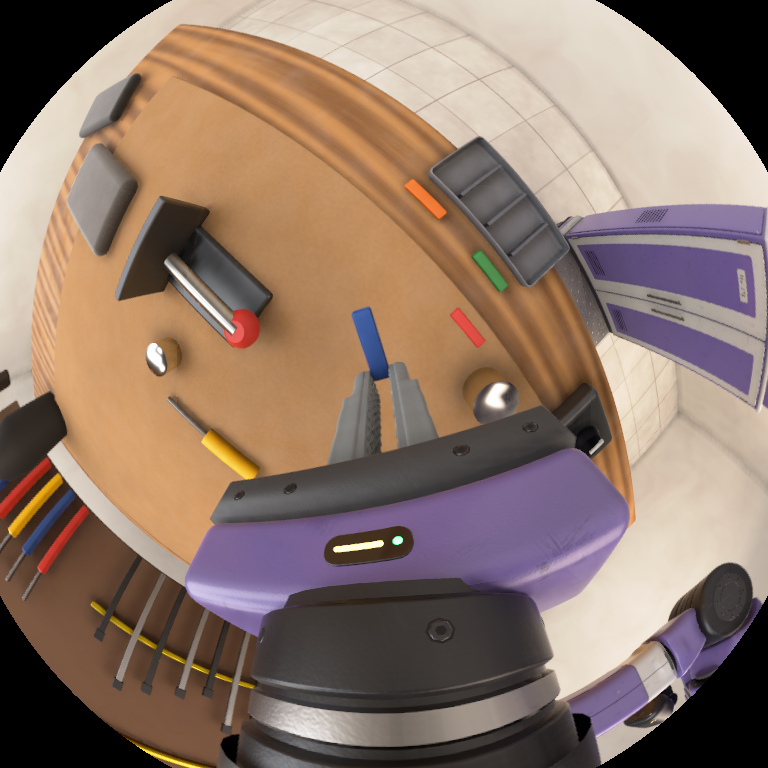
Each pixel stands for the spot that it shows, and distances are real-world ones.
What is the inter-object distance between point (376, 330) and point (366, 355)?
18 millimetres

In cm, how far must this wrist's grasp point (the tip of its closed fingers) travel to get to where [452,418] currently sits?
15.6

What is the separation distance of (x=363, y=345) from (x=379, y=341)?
1.1 centimetres

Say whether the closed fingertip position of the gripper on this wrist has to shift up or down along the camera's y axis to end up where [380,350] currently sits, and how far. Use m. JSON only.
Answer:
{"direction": "up", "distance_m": 0.021}

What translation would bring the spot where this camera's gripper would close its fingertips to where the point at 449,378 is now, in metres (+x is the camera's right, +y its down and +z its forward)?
(0.073, -0.005, 0.105)

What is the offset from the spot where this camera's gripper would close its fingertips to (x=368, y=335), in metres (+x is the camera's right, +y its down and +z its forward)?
(-0.010, -0.030, -0.018)

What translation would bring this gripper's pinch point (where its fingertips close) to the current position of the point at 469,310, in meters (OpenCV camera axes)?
(0.090, -0.076, 0.075)

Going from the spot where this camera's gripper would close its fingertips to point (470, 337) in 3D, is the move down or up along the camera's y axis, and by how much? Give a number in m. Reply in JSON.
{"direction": "up", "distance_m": 0.049}

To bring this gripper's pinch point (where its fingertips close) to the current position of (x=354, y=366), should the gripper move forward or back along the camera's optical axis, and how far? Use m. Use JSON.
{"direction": "forward", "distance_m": 0.098}

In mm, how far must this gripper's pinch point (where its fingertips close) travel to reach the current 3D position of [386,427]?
139

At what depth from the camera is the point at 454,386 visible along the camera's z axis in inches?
11.60

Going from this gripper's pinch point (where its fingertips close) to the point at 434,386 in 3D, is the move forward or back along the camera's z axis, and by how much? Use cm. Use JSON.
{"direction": "forward", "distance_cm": 10.9}

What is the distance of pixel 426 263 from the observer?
0.795 feet

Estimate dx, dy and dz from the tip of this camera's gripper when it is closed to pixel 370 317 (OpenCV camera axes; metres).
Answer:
(-0.009, -0.041, -0.023)

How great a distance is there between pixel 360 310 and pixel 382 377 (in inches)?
1.86

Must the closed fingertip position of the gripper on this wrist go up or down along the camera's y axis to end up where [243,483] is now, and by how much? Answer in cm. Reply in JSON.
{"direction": "down", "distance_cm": 3.6}

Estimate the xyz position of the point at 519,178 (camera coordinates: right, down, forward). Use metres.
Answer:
(0.142, -0.215, 0.192)

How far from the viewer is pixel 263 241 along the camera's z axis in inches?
8.98

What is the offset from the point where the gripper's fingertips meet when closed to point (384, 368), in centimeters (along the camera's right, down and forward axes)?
(0.0, -0.9, -0.9)

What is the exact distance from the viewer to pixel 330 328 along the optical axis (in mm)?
267
